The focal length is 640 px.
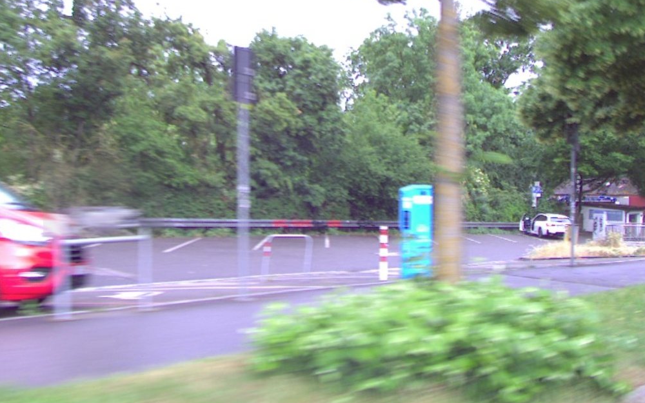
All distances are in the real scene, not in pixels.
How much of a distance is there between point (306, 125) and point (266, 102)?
2.50 metres

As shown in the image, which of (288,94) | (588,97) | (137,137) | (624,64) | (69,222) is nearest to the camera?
(69,222)

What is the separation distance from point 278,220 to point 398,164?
288 inches

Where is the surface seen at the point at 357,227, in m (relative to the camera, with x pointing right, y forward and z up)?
(1.74, 33.28, -1.28)

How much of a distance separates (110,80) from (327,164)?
40.1ft

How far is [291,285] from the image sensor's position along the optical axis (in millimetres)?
11113

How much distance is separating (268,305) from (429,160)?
2600cm

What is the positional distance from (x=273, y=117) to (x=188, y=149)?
3865 mm

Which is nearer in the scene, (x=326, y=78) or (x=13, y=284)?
(x=13, y=284)

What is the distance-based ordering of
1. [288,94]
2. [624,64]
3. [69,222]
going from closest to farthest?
[69,222], [624,64], [288,94]

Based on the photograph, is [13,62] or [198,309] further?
[13,62]

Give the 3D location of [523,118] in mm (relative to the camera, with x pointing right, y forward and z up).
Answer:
(5102, 16933, 2049)

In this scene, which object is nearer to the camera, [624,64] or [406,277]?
[406,277]

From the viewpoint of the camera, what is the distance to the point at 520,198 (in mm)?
44361

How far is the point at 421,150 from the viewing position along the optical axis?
3399 cm

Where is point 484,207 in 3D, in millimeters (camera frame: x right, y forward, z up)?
(10093, 41157, -382)

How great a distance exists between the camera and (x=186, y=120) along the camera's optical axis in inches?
984

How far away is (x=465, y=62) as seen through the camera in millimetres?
5464

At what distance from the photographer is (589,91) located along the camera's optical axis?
12461 millimetres

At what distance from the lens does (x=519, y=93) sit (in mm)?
16693

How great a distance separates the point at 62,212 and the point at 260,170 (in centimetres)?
2089

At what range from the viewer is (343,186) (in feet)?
102

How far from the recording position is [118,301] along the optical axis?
8.54 meters
